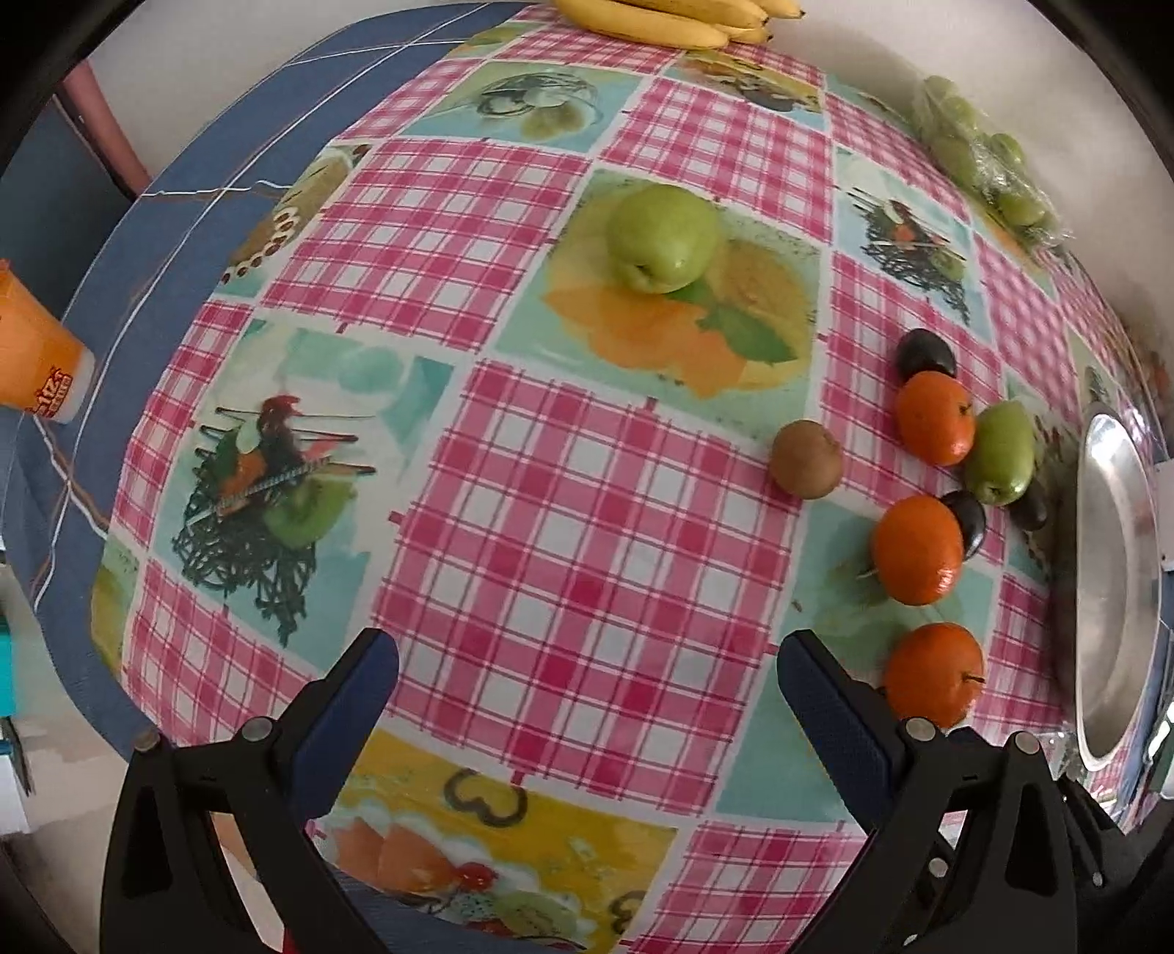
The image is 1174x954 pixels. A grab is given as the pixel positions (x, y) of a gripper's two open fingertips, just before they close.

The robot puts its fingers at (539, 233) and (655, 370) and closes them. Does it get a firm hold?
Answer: No

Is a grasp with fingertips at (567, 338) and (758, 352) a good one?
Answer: No

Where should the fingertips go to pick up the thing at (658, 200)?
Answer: [[571, 251], [741, 267]]

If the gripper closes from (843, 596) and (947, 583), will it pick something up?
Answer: Yes

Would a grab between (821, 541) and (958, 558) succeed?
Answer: Yes

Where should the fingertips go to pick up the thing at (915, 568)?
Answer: [[839, 625], [940, 495]]

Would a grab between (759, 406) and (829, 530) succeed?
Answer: Yes

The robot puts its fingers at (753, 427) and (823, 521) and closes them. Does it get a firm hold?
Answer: Yes

